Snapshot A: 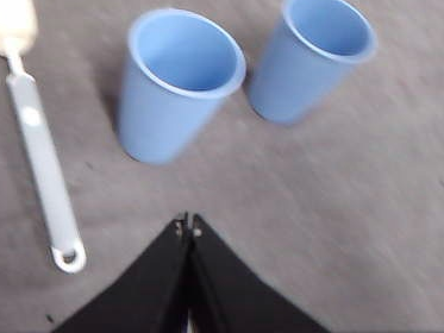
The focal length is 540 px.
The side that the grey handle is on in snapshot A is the left.
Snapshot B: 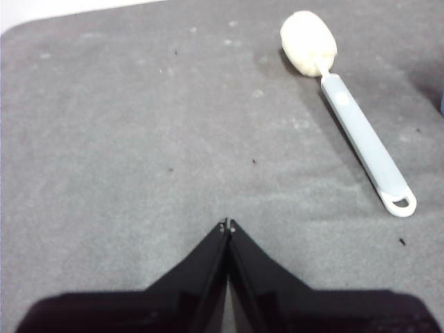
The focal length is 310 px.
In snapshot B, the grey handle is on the right.
